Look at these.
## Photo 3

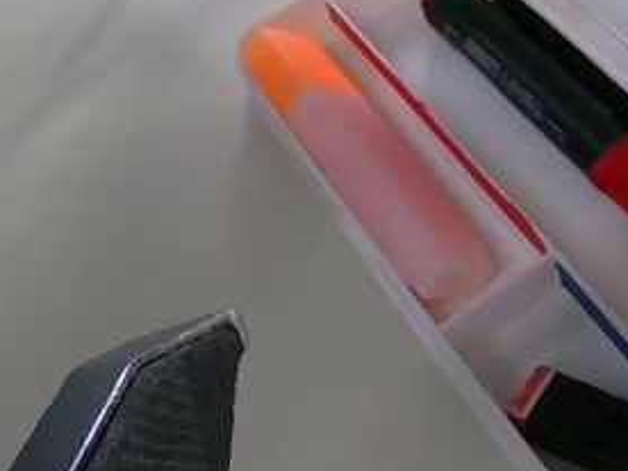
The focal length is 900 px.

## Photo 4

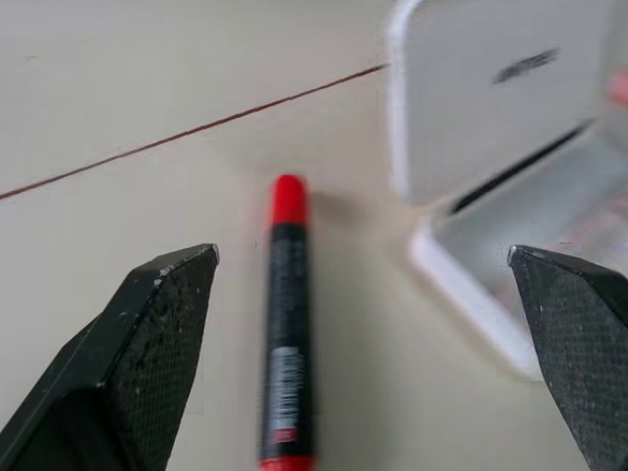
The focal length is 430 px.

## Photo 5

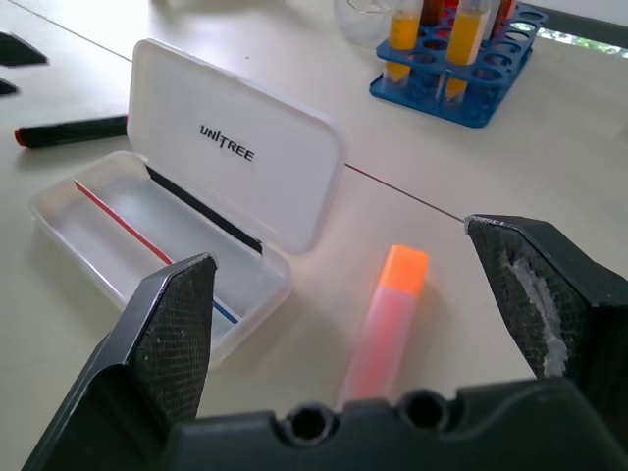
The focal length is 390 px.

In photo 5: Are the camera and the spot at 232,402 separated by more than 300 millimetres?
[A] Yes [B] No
B
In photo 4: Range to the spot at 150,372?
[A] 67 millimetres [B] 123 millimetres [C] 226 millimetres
A
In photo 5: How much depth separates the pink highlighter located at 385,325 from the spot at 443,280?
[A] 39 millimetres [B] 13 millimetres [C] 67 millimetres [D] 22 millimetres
A
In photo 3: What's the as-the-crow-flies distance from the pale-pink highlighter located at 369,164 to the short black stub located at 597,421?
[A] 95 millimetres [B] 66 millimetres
A
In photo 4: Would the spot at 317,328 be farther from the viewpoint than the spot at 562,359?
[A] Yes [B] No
A
